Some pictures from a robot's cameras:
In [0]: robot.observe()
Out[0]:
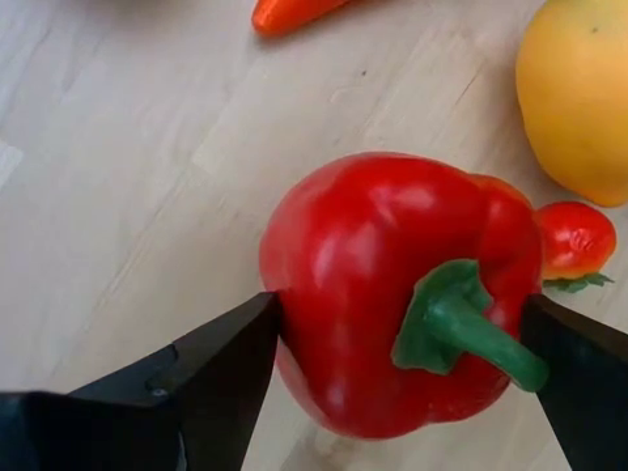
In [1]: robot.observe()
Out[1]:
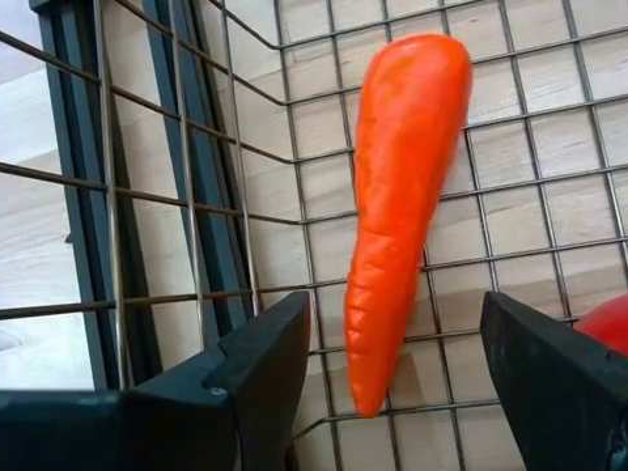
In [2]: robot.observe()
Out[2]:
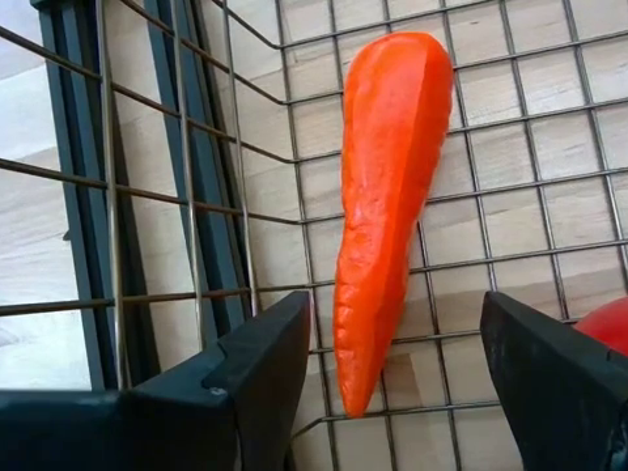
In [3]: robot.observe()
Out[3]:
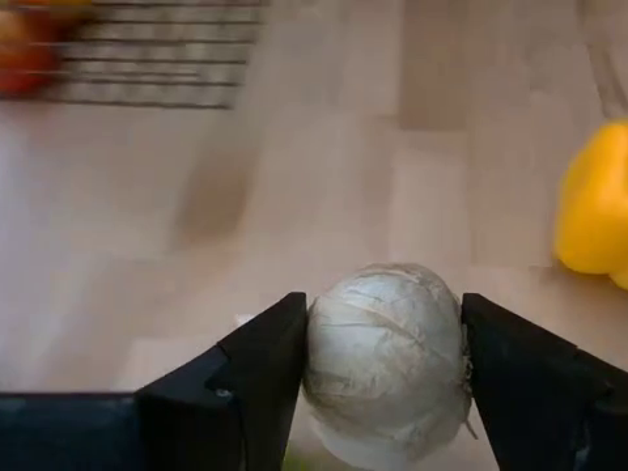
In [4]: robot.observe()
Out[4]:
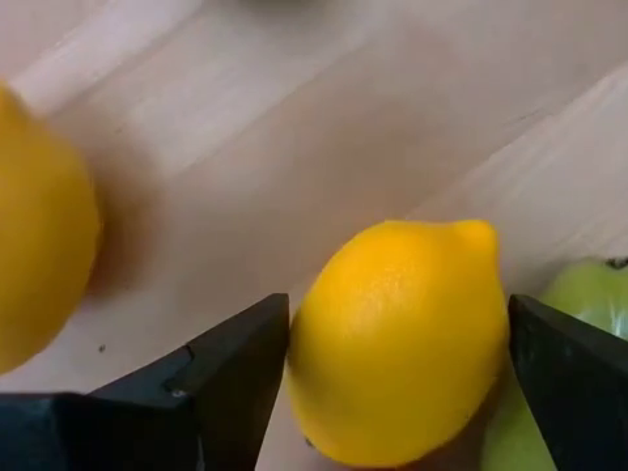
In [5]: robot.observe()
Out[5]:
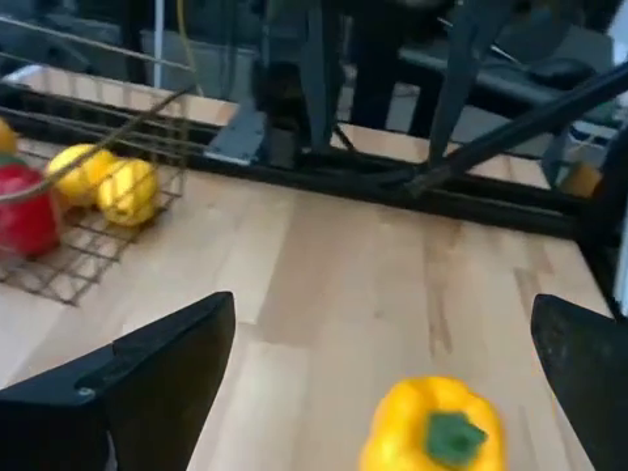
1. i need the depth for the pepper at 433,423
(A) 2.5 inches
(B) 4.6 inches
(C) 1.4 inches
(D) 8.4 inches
(D)
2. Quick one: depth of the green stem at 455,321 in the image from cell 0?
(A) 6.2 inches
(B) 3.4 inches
(B)
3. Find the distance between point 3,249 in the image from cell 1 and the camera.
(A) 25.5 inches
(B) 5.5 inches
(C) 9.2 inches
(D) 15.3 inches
(C)
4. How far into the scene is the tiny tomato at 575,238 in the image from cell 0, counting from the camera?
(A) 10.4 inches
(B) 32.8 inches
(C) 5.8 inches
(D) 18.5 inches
(C)
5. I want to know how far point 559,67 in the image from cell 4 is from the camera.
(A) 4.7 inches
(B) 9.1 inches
(A)
